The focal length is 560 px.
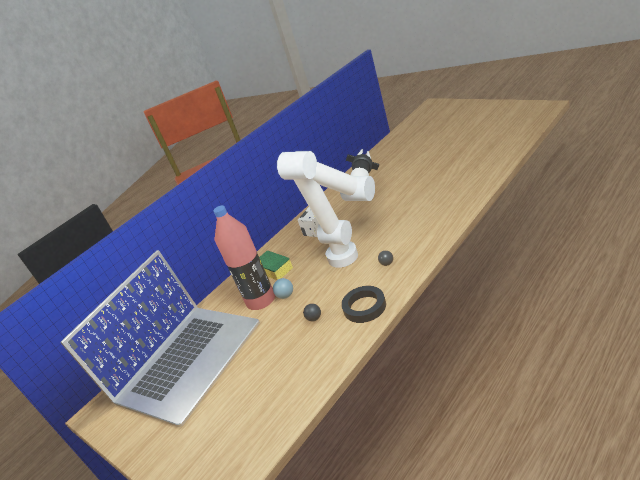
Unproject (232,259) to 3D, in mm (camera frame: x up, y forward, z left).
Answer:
(-51, 1443, 227)

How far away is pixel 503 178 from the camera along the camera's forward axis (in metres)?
1.720

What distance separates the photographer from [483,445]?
177.8cm

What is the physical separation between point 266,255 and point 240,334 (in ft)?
0.985

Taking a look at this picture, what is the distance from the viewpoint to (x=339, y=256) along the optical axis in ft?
5.162

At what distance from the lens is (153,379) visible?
1411 millimetres

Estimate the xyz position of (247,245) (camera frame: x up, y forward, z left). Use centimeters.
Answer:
(-1.4, 144.2, 18.8)

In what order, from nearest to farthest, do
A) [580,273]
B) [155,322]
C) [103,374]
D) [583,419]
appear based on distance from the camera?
[103,374] < [155,322] < [583,419] < [580,273]

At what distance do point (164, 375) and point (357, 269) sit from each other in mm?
582

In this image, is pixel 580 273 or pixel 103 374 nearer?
pixel 103 374

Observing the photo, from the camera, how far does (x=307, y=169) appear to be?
1361mm

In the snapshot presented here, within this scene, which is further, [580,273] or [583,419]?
[580,273]

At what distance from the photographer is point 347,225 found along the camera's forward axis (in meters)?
1.553

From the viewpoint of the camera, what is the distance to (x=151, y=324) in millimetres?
1482

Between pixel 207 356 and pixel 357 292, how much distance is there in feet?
1.372

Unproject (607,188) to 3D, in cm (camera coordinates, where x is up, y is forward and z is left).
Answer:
(24.6, 265.6, -137.1)

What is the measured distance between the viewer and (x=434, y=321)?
2276 mm

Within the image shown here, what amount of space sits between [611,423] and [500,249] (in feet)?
3.155

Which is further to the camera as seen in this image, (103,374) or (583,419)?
(583,419)

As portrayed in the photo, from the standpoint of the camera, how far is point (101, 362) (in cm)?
136.4

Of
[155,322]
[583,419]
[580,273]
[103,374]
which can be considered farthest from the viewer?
[580,273]

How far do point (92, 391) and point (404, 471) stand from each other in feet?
3.315

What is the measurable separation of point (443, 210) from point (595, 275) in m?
0.947
